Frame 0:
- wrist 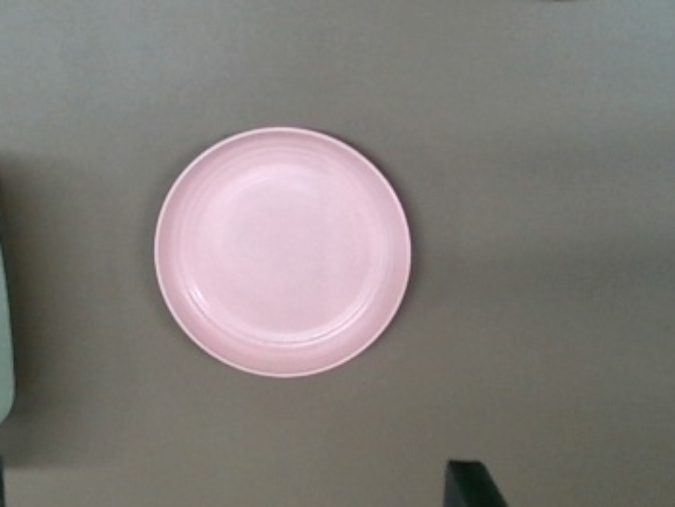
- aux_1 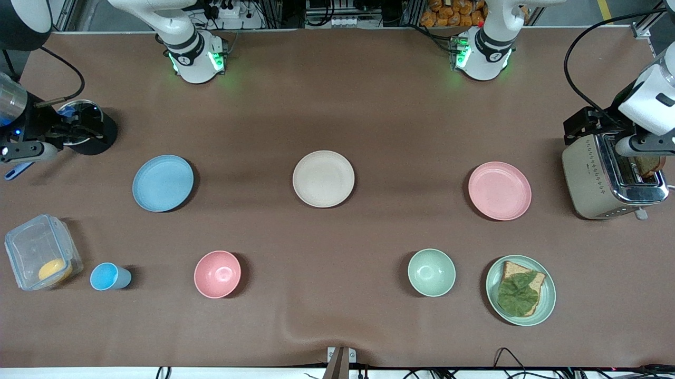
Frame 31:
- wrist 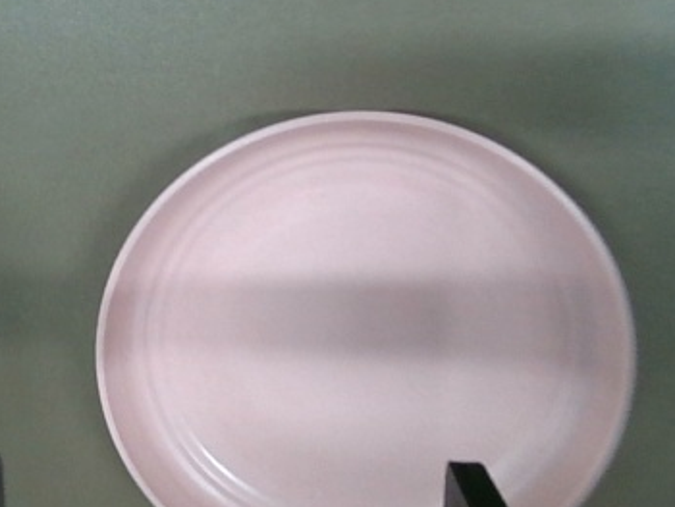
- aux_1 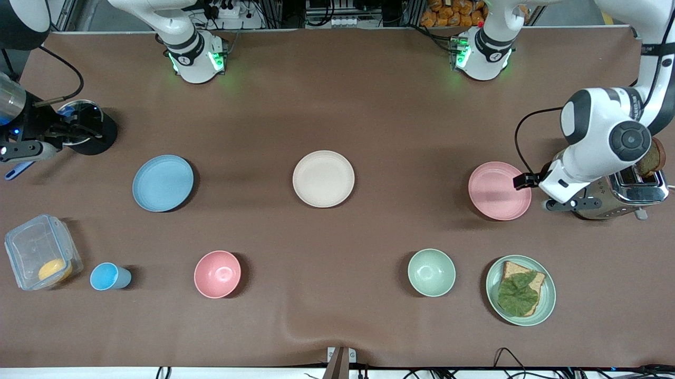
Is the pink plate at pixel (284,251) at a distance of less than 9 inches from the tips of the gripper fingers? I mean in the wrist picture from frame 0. No
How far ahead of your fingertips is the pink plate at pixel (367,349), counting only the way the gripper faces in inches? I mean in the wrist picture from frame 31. 5.3 inches
